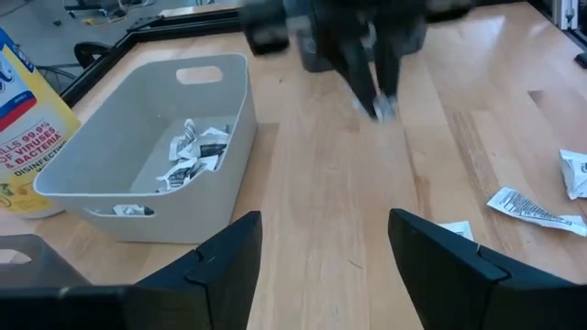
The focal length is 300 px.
please estimate depth for the spot at <562, 133> -> approximately 284mm
the camera and the spot at <104, 26> more than 2000mm apart? Yes or no? -> yes
Could you estimate how far the spot at <131, 97> is from the camera? -> approximately 329mm
Find the distance between the spot at <97, 140> and the camera. -> approximately 281mm
